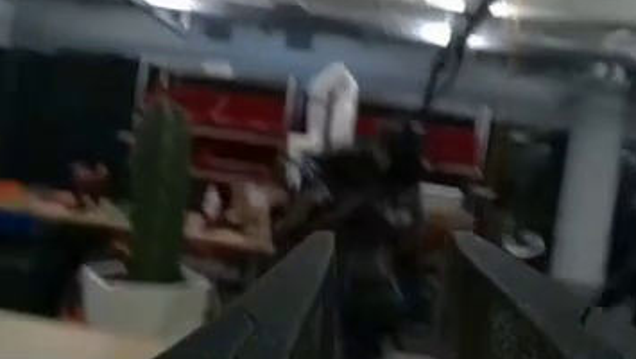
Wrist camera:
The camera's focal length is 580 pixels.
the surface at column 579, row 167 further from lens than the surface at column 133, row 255 Yes
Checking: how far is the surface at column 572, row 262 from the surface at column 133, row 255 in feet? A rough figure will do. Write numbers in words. Fourteen feet
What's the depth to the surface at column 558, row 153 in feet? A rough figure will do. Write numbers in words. Fifteen feet
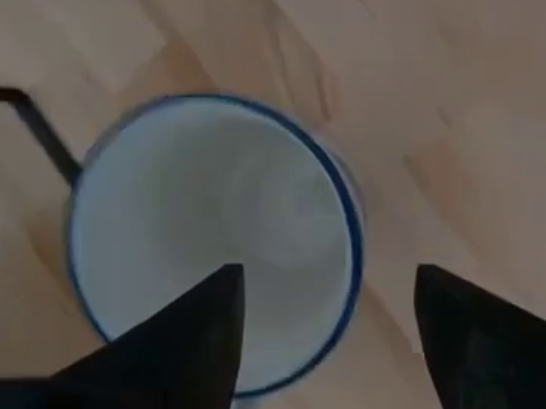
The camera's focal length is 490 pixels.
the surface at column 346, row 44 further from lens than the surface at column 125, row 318 Yes
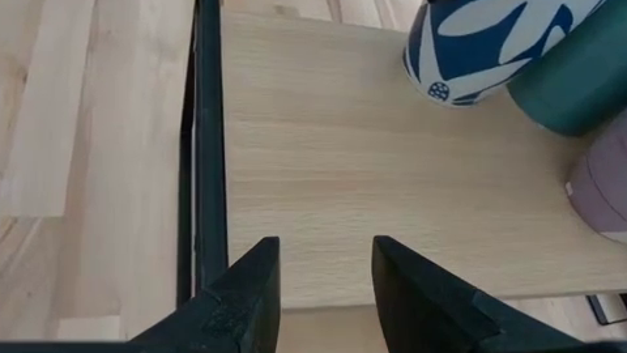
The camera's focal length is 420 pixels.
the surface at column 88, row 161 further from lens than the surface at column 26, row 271 Yes
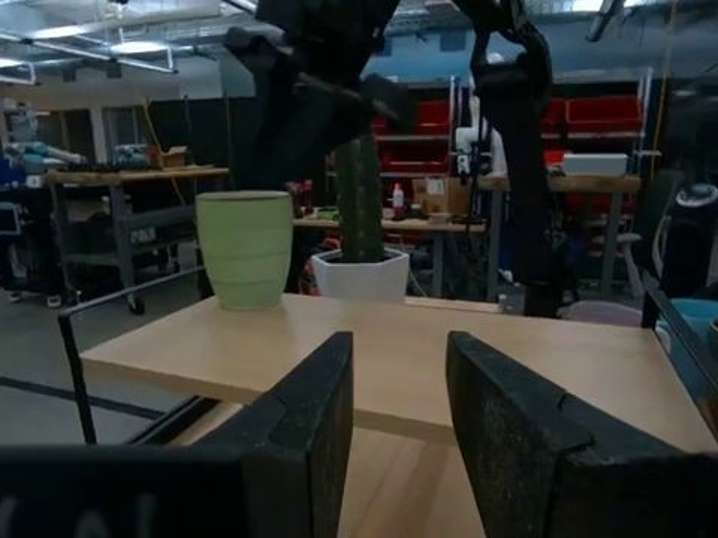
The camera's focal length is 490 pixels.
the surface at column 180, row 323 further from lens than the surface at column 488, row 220 No
